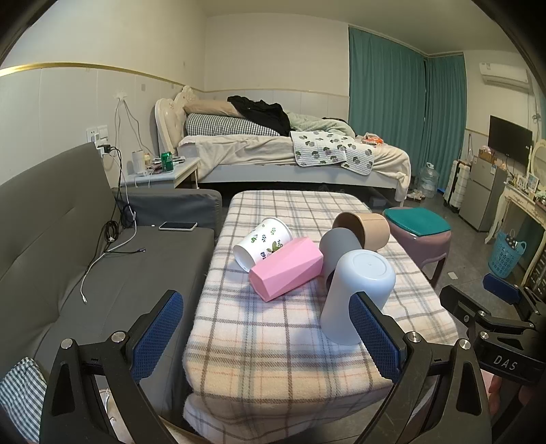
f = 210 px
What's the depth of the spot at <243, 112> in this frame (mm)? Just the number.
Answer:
1578
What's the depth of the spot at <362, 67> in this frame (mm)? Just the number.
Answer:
2164
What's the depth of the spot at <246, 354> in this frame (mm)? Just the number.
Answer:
212
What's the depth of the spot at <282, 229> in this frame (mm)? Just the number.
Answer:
337
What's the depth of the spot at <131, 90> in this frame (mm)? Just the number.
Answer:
908
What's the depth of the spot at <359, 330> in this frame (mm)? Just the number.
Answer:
91
